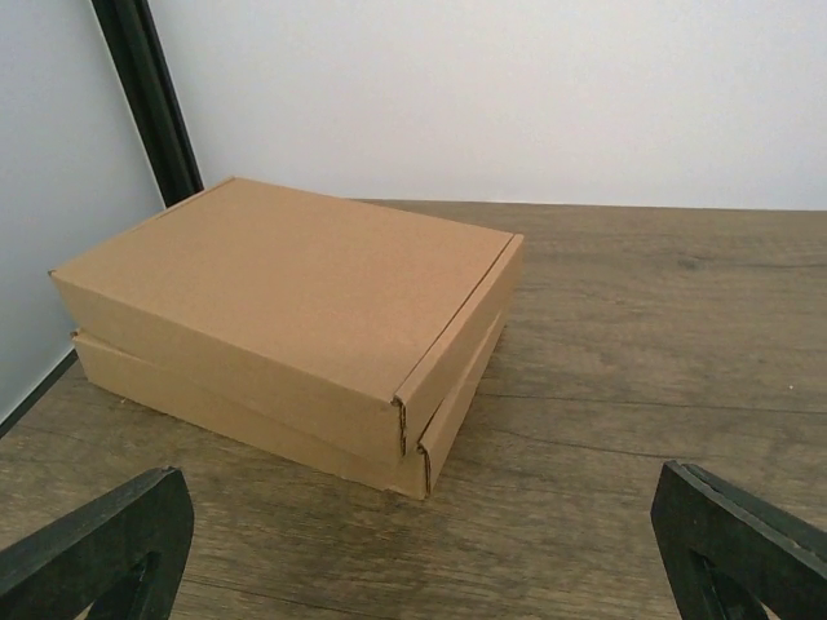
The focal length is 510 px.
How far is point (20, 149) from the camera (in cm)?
33.0
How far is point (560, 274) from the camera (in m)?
0.352
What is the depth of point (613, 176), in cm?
45.2
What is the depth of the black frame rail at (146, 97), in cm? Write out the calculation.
True span ≈ 4.0 cm
Opposite edges: (129, 103), (174, 88)
Span in the image = √((174 - 129)² + (103 - 88)²) = 47 px
Distance = focal length · true span / span in the image = 510 · 4.0 / 47 = 43.4 cm
